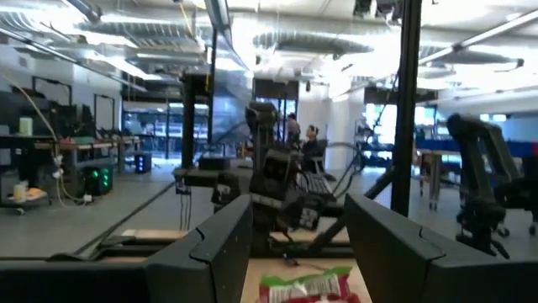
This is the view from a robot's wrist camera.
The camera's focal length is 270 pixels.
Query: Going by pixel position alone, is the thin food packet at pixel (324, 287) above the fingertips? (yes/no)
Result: no
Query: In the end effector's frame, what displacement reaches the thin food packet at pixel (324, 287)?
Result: right 5.1 cm, down 19.9 cm, forward 14.9 cm
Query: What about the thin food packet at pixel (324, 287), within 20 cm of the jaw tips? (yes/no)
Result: no
